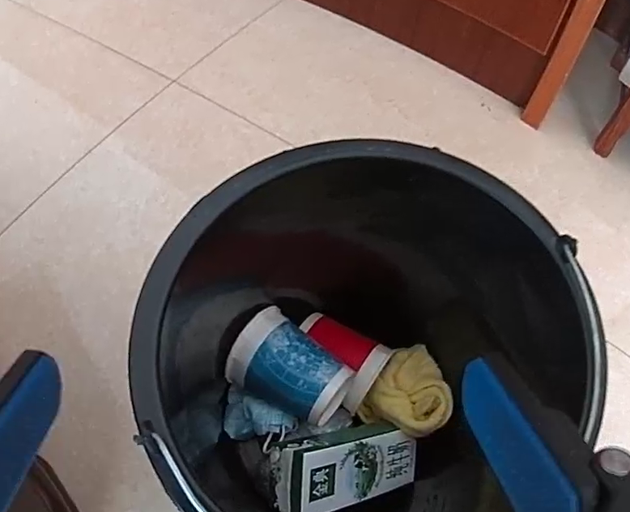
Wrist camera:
> What's the straight distance from pixel (76, 143) over to the black bucket at pixel (182, 256)?
Best guess: 42.3 centimeters.
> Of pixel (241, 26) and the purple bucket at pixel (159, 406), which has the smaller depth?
I can't see the purple bucket here.
